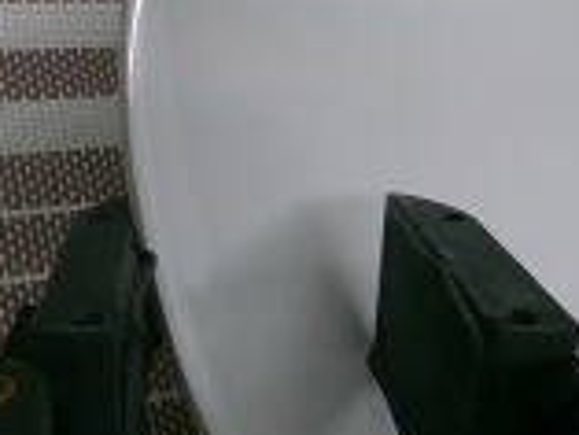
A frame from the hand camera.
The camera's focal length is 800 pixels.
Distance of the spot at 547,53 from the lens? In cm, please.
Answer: about 14.6 centimeters
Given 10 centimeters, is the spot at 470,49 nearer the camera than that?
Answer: no
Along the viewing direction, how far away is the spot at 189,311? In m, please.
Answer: about 0.093 meters
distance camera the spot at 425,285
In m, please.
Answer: about 0.087 meters
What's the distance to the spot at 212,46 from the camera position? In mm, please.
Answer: about 107 millimeters
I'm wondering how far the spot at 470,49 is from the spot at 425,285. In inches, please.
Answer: about 2.5 inches
